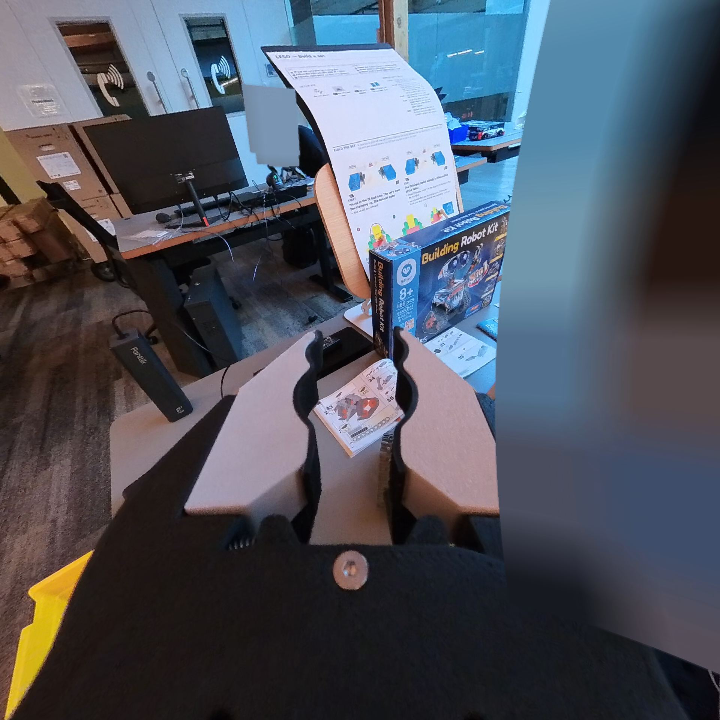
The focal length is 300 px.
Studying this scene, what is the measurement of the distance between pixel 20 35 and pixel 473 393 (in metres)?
4.790

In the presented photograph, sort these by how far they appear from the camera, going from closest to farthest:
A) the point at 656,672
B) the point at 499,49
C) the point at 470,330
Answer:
the point at 656,672
the point at 470,330
the point at 499,49

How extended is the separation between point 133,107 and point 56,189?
2661 mm

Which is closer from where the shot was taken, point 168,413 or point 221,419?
point 221,419

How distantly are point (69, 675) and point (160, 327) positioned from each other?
6.365ft

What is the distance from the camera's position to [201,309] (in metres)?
1.531

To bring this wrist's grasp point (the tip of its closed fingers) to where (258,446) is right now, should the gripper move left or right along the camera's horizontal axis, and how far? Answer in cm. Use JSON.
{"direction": "left", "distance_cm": 2.5}

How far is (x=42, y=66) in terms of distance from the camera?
274.3 centimetres

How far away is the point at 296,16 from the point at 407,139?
4.597 m

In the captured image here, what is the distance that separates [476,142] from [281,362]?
304.3 centimetres

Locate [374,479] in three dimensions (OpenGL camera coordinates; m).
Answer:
(0.020, -0.173, -0.437)

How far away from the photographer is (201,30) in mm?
3181

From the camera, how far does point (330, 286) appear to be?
7.808ft

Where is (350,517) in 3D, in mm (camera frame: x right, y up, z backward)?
(-13, -208, -400)

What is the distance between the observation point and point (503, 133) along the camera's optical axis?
2.520 meters

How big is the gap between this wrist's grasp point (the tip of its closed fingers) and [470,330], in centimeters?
57.3

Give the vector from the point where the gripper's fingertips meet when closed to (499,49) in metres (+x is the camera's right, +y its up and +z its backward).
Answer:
(2.164, 4.811, -4.539)

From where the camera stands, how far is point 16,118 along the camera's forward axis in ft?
9.183

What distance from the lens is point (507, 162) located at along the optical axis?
4.951 metres

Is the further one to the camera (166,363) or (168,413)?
(166,363)

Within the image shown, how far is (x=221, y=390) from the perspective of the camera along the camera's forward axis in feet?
2.022

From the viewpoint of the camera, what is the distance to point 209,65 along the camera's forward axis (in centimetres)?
335.1

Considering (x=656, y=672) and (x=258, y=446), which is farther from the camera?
(x=258, y=446)

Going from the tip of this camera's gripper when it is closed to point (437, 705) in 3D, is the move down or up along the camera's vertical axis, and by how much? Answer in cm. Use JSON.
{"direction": "down", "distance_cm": 5.7}

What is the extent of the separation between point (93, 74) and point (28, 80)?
516 mm

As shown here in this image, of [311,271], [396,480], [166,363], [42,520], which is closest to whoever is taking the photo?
[396,480]

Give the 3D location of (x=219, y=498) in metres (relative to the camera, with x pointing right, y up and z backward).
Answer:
(-0.030, -0.030, -0.065)
